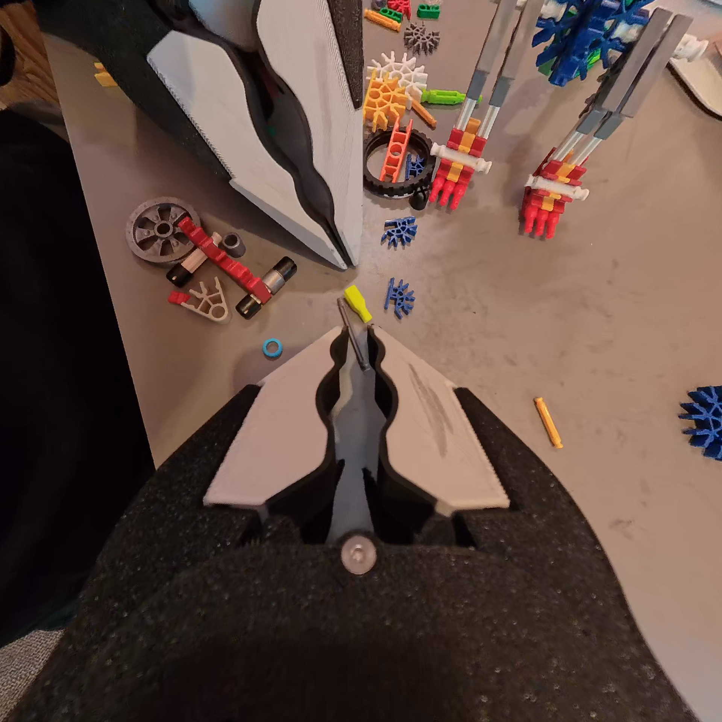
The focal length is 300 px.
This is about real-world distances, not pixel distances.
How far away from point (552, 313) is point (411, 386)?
0.389 feet

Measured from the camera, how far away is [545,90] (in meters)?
0.194

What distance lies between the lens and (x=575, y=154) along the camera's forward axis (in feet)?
0.499

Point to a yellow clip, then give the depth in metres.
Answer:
[357,304], 0.156 metres

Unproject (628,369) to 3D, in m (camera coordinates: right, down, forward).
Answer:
(0.143, 0.004, 0.162)

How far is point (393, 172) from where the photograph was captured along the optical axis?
0.172 meters

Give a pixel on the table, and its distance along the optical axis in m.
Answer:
(508, 312), 0.165 m

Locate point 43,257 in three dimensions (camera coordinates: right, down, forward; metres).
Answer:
(-0.154, -0.051, 0.147)

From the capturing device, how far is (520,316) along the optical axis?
0.165 m

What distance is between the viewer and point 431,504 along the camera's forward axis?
0.065 metres

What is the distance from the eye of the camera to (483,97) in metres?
0.191

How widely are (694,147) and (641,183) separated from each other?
0.047m

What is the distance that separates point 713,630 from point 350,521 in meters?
0.173

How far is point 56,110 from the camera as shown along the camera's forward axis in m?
0.287

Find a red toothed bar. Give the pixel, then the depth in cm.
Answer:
(224, 260), 15.1 cm

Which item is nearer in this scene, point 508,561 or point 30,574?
point 508,561

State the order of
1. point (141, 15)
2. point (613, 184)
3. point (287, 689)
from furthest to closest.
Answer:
point (613, 184) > point (141, 15) > point (287, 689)

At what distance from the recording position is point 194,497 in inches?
2.51

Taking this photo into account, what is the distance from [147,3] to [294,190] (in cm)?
6.4

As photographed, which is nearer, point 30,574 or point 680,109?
point 30,574

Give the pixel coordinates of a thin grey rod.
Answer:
[353,332]
